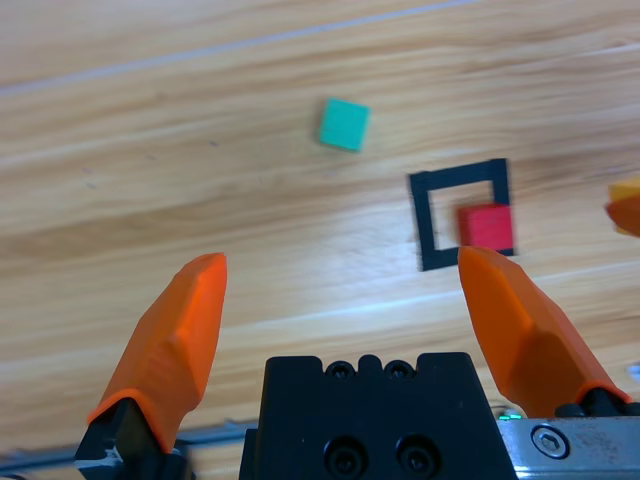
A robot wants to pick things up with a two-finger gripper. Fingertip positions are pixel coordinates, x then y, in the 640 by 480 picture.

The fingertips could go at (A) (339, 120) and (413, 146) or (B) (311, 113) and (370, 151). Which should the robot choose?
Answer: B

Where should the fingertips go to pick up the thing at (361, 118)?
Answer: [[312, 122], [373, 136]]

